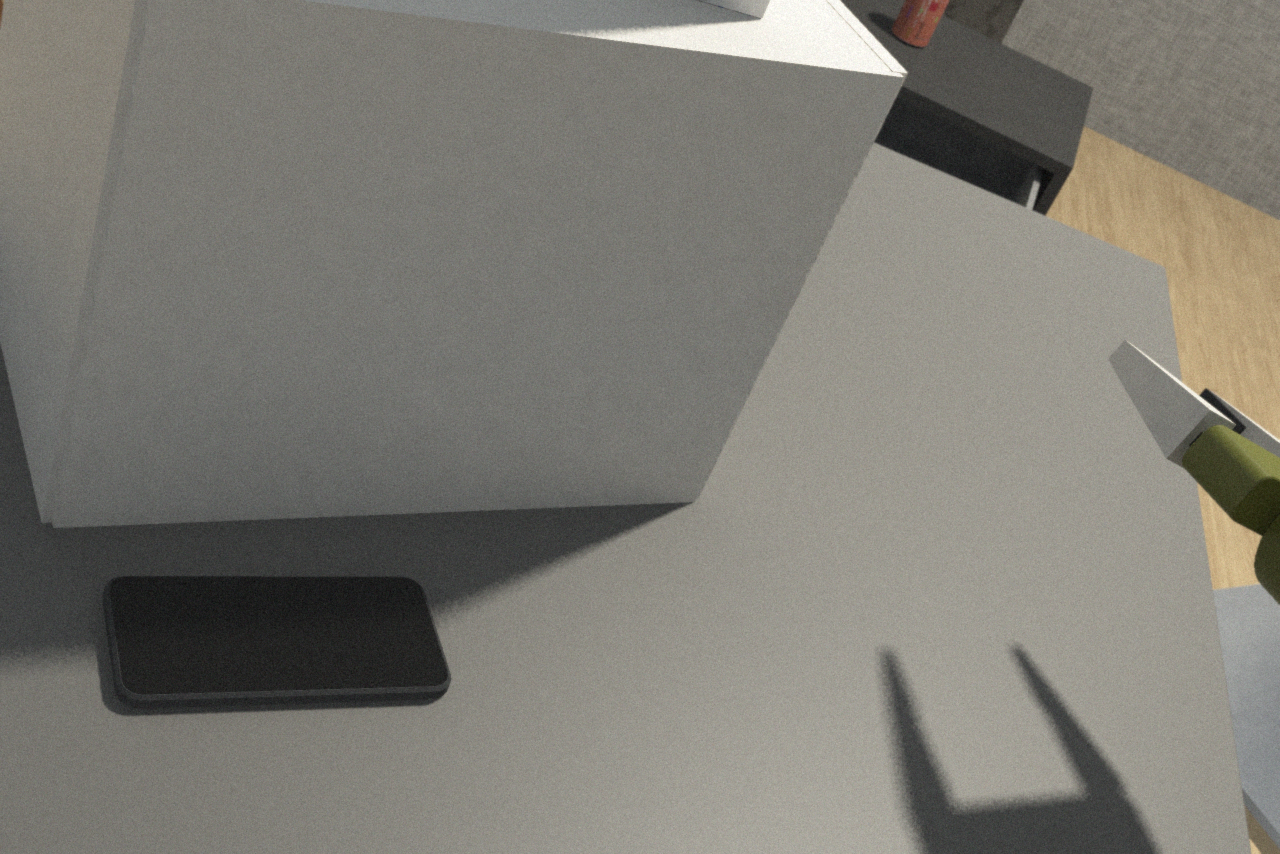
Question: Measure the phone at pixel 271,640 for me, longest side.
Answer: about 5.7 inches

